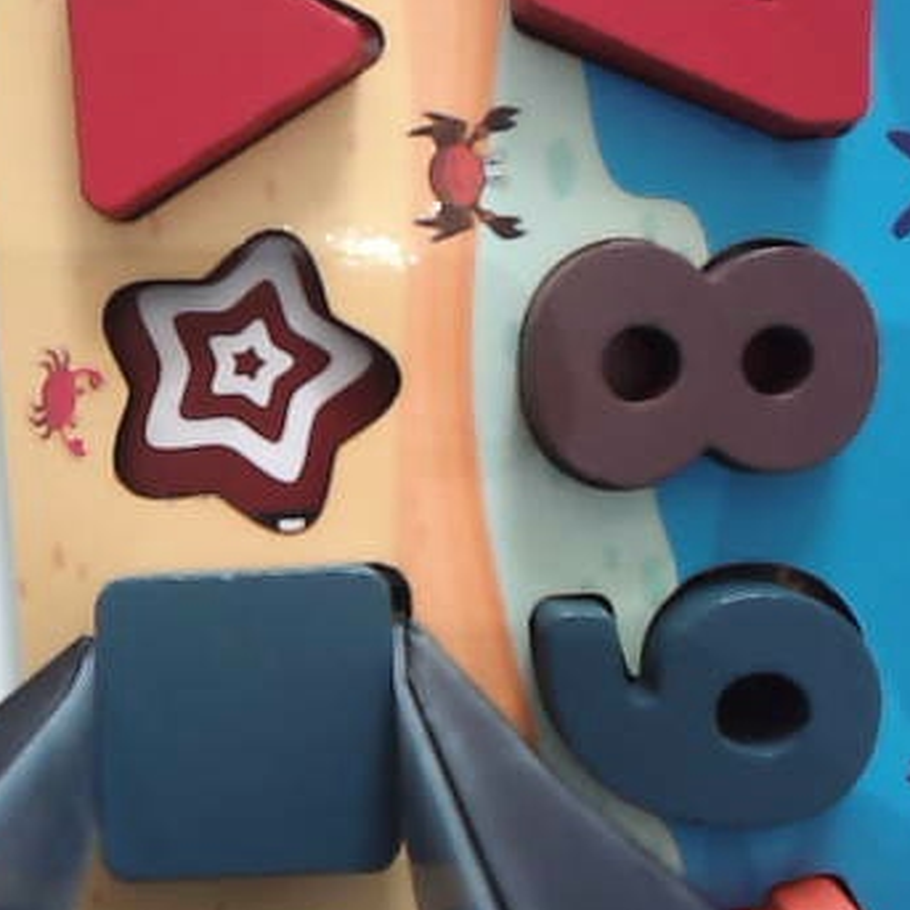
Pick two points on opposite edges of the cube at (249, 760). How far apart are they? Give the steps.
True size: about 2.9 cm
Edges: (249, 574), (249, 876)
Size in the image = 876 - 574 = 302 px
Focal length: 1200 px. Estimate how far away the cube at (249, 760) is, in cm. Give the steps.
Distance = focal length * true size / size in the image = 1200 * 2.9 / 302 = 11.5 cm
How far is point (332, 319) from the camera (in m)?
0.134
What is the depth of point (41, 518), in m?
0.135
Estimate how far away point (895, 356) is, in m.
0.133
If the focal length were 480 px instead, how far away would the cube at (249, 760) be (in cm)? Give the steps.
Distance = focal length * true size / size in the image = 480 * 2.9 / 302 = 4.6 cm
